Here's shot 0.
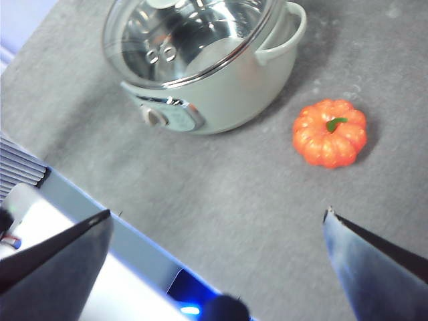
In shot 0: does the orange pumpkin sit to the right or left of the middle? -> right
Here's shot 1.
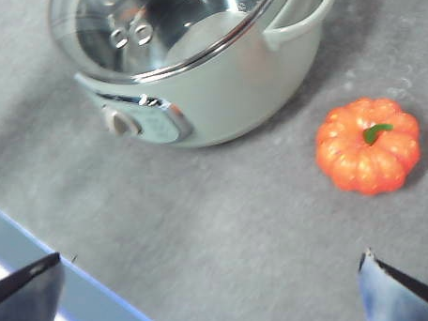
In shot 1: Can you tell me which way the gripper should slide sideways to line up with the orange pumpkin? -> right
